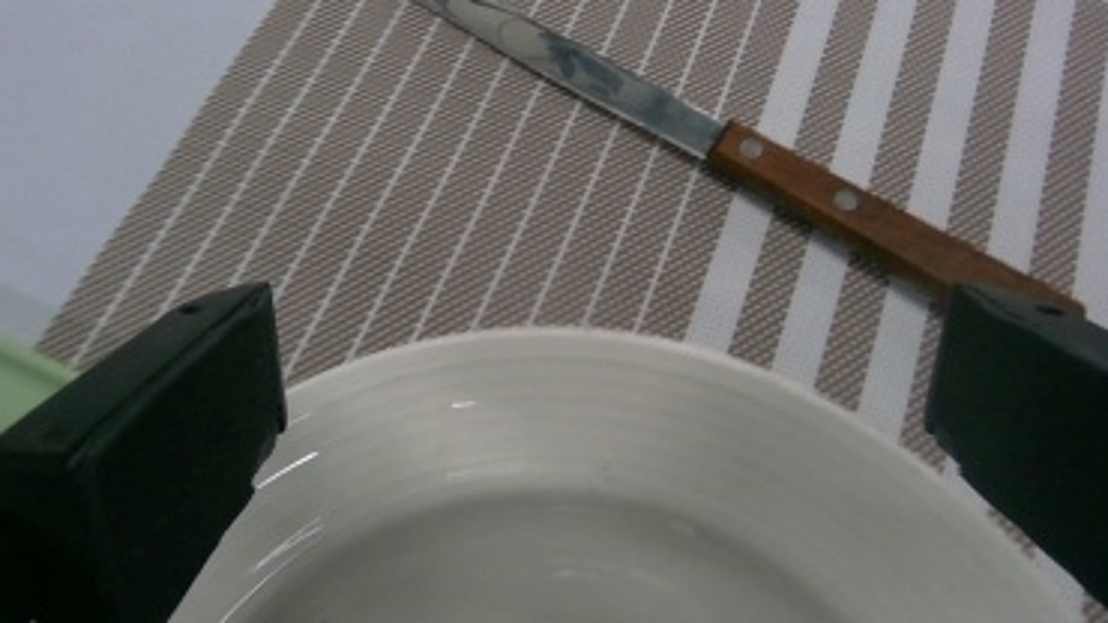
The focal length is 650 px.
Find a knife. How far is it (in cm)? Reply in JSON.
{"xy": [923, 256], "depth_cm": 15.9}
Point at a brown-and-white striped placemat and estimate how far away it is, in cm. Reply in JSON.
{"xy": [390, 181], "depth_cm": 18.1}
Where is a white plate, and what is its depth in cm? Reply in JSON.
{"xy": [534, 474], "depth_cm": 12.6}
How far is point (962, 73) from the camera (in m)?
0.20
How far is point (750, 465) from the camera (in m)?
0.12
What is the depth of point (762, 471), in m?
0.12
